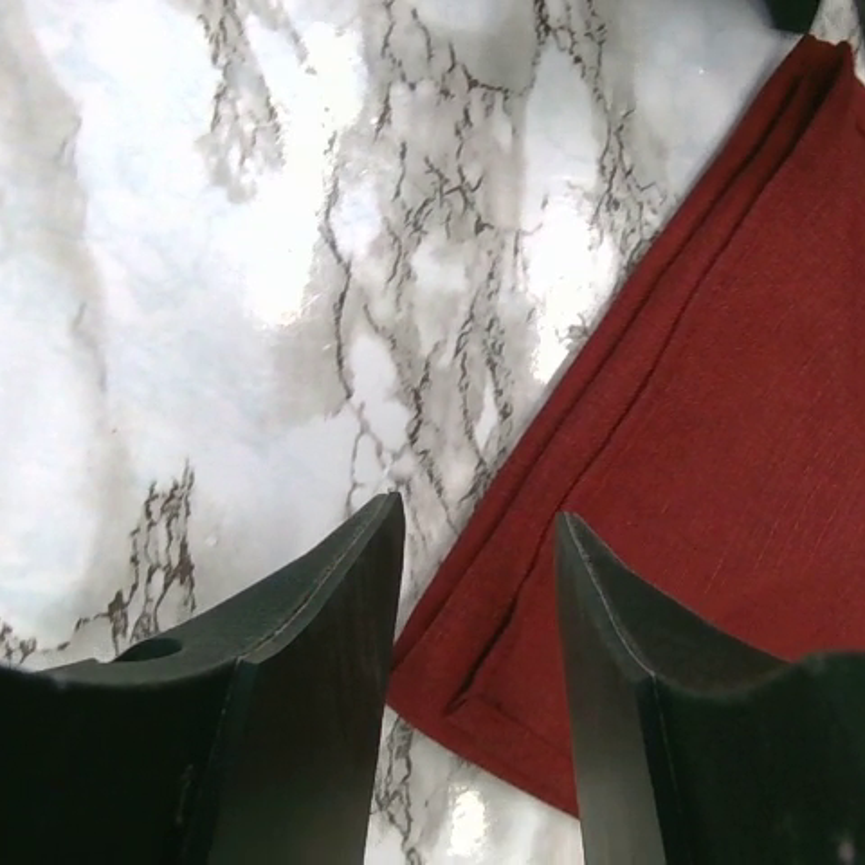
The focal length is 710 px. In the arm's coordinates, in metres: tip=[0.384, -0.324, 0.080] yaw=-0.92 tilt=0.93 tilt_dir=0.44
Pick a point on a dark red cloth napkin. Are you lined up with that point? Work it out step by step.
Dark red cloth napkin: at (811, 422)
Spot straight below the gripper: (428, 510)
Offset right in the picture ≈ 0.129 m
Offset up in the picture ≈ 0.026 m
Picture right, in the arm's axes = (cos(yaw), sin(yaw)) = (cos(-0.92), sin(-0.92)) = (0.606, -0.796)
Picture up, in the arm's axes = (-sin(yaw), cos(yaw)) = (0.796, 0.606)
Move = offset right * picture right + offset up * picture up = 0.129 * (0.606, -0.796) + 0.026 * (0.796, 0.606) = (0.099, -0.087) m
Target = tip + move = (0.384, -0.324) + (0.099, -0.087) = (0.483, -0.411) m
Distance to move = sqrt(0.099^2 + (-0.087)^2) = 0.132 m
Lined up (within 0.02 m)? 0.132 >= 0.02, so no
